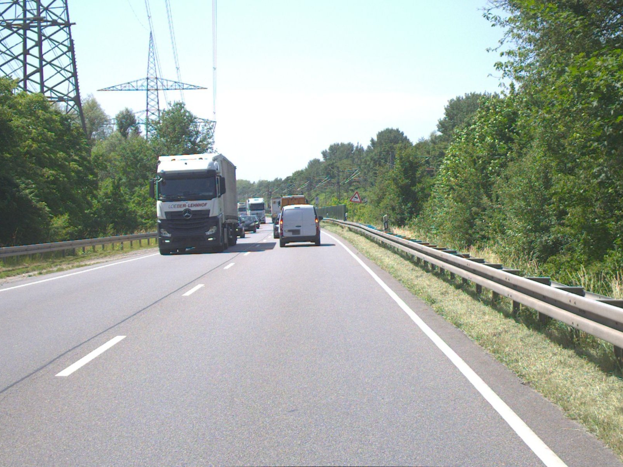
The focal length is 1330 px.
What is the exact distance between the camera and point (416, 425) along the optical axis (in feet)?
31.4

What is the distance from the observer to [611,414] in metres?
9.59

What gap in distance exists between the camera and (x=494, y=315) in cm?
1837

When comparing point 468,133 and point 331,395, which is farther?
point 468,133

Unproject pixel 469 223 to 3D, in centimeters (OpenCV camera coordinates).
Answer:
(481, -29, 4051)

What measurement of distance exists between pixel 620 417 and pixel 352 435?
1.92m

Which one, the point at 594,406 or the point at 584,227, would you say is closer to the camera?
the point at 594,406

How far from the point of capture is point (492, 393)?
36.6 ft

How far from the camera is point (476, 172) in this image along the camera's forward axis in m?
40.9

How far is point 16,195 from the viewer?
58.4 m

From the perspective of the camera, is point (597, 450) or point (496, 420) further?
point (496, 420)

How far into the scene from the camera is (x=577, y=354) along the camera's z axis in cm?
1297

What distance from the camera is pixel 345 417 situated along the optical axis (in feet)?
32.5

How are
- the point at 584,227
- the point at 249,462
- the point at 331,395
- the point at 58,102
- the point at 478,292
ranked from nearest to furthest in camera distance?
1. the point at 249,462
2. the point at 331,395
3. the point at 478,292
4. the point at 584,227
5. the point at 58,102

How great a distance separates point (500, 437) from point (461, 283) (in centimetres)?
1582

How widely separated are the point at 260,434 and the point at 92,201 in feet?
230

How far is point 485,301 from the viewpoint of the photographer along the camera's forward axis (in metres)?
20.5

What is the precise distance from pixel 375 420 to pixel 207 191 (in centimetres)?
4369

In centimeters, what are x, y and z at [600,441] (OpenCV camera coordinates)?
(191, 137, 882)

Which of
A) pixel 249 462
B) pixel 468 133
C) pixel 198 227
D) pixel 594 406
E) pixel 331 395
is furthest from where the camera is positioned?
pixel 198 227

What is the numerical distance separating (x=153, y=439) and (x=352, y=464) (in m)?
1.52

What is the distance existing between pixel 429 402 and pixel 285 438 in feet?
6.45

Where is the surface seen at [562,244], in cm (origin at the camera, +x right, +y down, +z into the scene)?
(572, 26, 3034)
